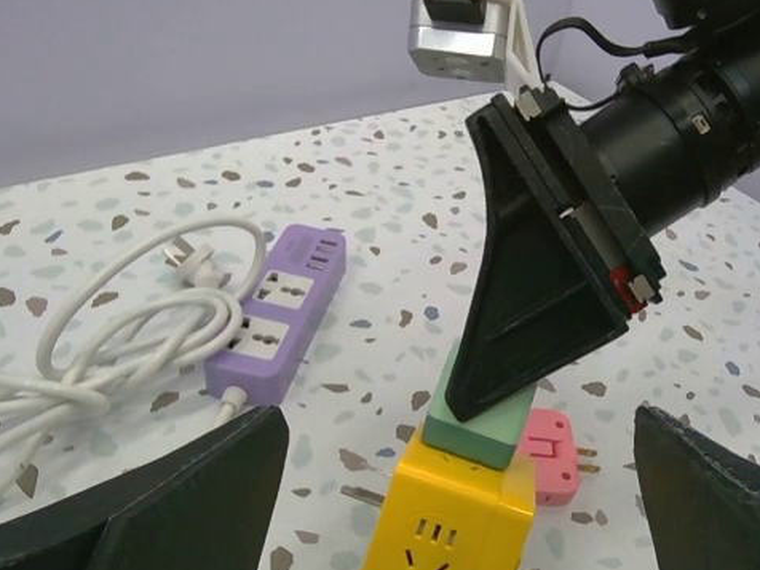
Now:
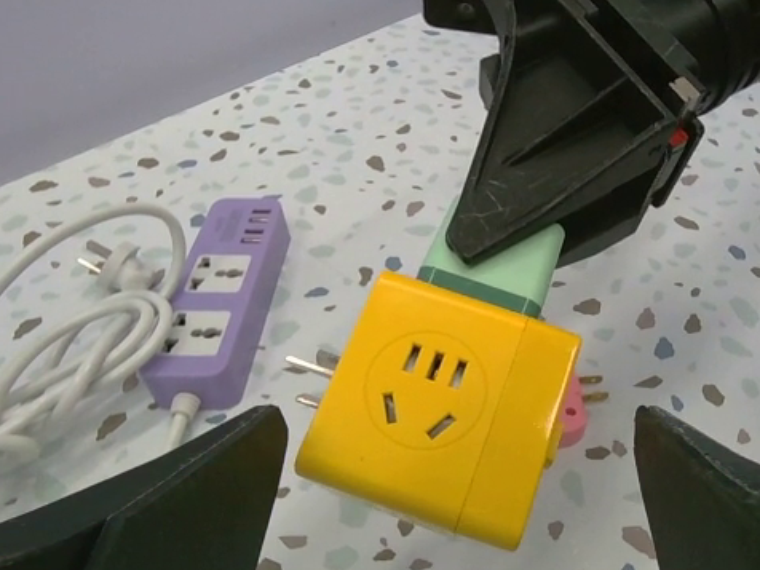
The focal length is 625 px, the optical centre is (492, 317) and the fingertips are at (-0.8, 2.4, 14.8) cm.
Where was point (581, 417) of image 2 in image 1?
[574, 482]
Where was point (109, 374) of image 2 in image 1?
[182, 356]
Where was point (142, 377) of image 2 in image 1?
[203, 366]
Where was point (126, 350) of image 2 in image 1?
[200, 339]
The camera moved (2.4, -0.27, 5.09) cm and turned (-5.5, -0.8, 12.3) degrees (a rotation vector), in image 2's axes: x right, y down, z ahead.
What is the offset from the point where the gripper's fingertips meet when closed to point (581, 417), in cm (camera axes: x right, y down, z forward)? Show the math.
Same point in image 1: (574, 482)
Lens distortion: small
Corrected for the turn = (574, 482) rotated by (5.5, 0.8, -12.3) degrees = (608, 398)
Disparity in x = 608 − 581 = 27 px
Pixels from centre = 608 − 492 = 116 px
Depth = (focal length × move right − pixels from centre × move ahead) ÷ disparity = (625 × 2.4 − 116 × 5.09) ÷ 27 = (1500 − 590.44) ÷ 27 = 909.56 ÷ 27 = 33.7 cm
Right of the camera = (x − centre x) × depth ÷ focal length = (581 − 492) × 33.7 ÷ 625 = 4.8 cm
Down from the camera = (y − centre y) × depth ÷ focal length = (417 − 317) × 33.7 ÷ 625 = 5.4 cm
Offset = (right, down, depth) − fingertips = (4.8, 5.4, 33.7) − (-0.8, 2.4, 14.8) = (5.6, 3.0, 18.9) cm
If I closed now, would that point be between the fingertips? no
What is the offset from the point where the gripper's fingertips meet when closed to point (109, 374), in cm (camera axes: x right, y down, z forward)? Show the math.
Same point in image 1: (182, 356)
Lens distortion: small
Corrected for the turn = (182, 356) rotated by (5.5, 0.8, -12.3) degrees = (203, 360)
Disparity in x = 203 − 109 = 94 px
Pixels from centre = 203 − 492 = -289 px
Depth = (focal length × move right − pixels from centre × move ahead) ÷ disparity = (625 × 2.4 − (-289) × 5.09) ÷ 94 = (1500 − (-1471.01)) ÷ 94 = 2971.01 ÷ 94 = 31.6 cm
Right of the camera ≈ -19.6 cm
Down from the camera ≈ 2.9 cm
Offset = (right, down, depth) − fingertips = (-19.6, 2.9, 31.6) − (-0.8, 2.4, 14.8) = (-18.8, 0.5, 16.8) cm
If I closed now, would that point be between the fingertips? no
